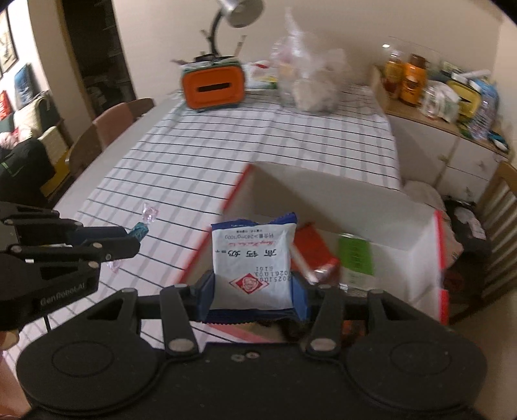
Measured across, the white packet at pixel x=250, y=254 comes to 4.5 cm.
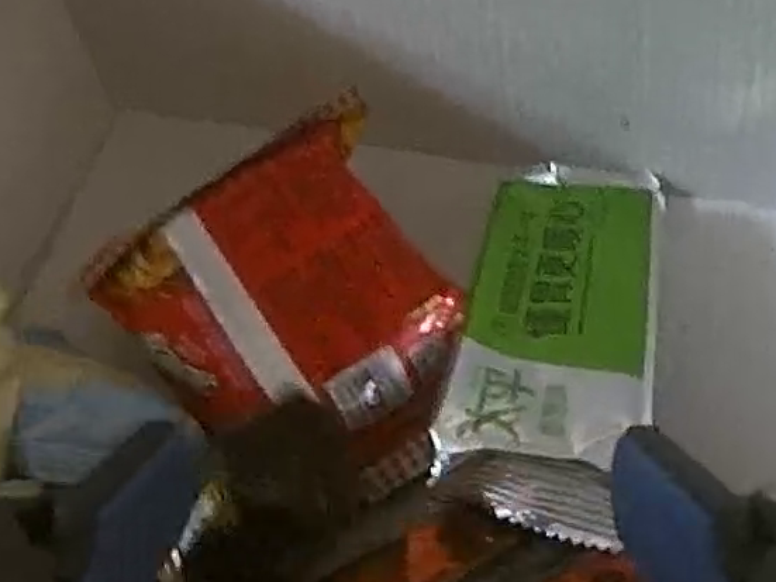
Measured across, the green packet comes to 4.6 cm.
